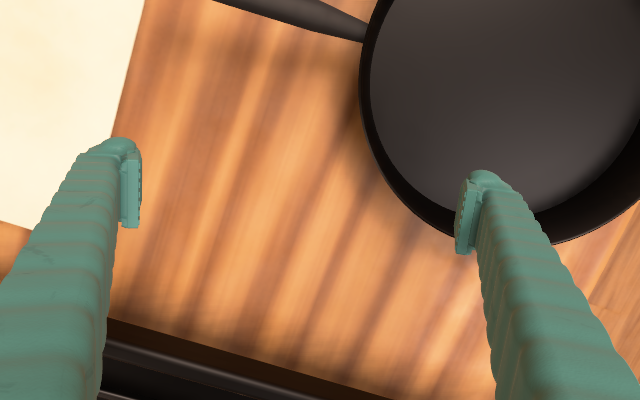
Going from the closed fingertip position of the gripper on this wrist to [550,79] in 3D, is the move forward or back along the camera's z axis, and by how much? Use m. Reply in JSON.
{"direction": "forward", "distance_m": 0.094}

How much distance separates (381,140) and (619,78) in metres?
0.20

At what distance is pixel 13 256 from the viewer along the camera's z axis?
42.1cm

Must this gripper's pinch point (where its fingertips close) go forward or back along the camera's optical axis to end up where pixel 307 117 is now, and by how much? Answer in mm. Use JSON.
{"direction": "forward", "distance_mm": 98}

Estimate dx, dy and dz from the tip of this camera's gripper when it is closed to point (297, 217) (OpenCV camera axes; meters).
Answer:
(-0.009, 0.021, 0.120)

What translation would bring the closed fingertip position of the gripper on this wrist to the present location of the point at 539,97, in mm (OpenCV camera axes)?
(191, -79, 97)

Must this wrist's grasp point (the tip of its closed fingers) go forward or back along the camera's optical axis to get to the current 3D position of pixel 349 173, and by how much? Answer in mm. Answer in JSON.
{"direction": "forward", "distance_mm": 112}

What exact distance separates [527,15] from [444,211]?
0.551 feet

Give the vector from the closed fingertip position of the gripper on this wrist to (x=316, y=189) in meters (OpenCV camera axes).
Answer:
(0.008, -0.003, 0.114)

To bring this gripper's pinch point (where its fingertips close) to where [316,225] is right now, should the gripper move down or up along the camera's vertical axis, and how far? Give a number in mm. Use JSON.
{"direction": "down", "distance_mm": 28}

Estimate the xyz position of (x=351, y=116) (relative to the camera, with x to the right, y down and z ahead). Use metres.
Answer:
(0.026, -0.069, 0.402)

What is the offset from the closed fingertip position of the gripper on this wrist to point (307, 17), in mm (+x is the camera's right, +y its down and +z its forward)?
(2, -117, 23)

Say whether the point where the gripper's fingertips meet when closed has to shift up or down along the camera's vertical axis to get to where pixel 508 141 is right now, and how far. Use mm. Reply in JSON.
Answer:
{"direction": "up", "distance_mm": 43}

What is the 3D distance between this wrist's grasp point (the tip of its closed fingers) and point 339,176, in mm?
116

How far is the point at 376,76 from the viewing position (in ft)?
1.28

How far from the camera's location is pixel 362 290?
442mm

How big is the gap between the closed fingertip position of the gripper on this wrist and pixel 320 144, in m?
0.11

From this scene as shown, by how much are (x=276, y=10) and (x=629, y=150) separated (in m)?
0.31

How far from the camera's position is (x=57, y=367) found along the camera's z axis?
0.09 metres

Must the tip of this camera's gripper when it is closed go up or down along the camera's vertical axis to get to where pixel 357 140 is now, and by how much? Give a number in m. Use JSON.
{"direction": "up", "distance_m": 0.044}
